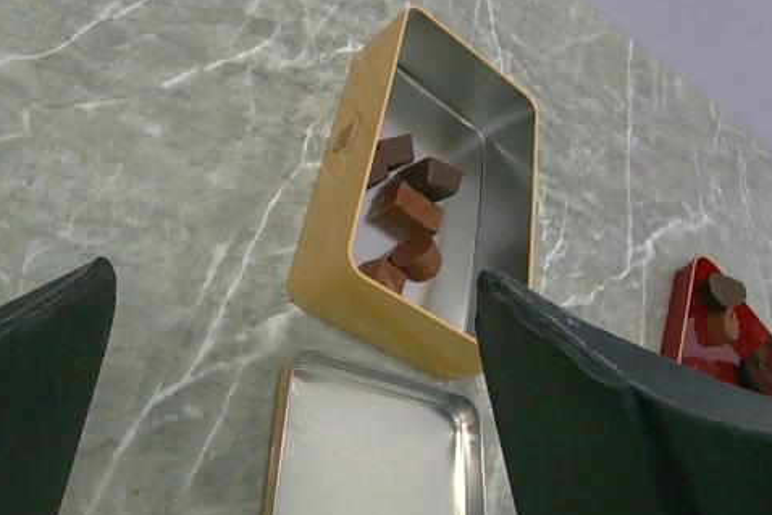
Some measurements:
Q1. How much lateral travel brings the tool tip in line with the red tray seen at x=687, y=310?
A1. Right by 29.0 cm.

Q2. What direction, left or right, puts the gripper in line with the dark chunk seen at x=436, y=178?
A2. Right.

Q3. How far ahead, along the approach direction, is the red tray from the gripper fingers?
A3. Approx. 16.8 cm.

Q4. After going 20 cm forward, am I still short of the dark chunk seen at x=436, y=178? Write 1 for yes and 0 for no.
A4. 0

